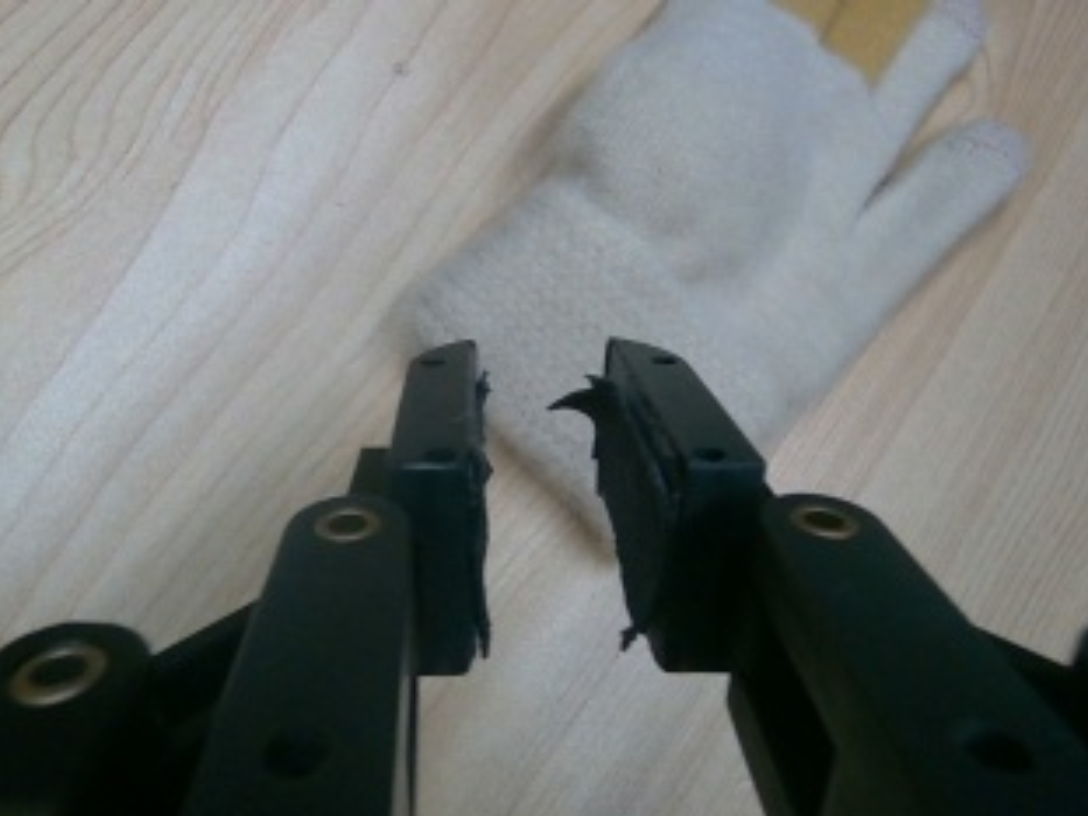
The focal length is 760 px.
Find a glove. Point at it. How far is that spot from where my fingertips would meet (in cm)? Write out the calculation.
Where the fingertips would meet: pixel (557, 434), depth ≈ 11.2 cm
Glove: pixel (718, 236), depth ≈ 17.6 cm
Forward = object depth - fingertip depth = 17.6 - 11.2 = 6.4 cm
Right of the fingertips ≈ 4.3 cm
Down from the fingertips ≈ -4.5 cm
Straight-line distance = sqrt(forward^2 + right^2 + down^2) = sqrt(6.4^2 + 4.3^2 + (-4.5)^2) = 8.9 cm
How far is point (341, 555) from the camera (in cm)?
7.1
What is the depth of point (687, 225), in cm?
17.1
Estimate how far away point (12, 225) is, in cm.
16.1
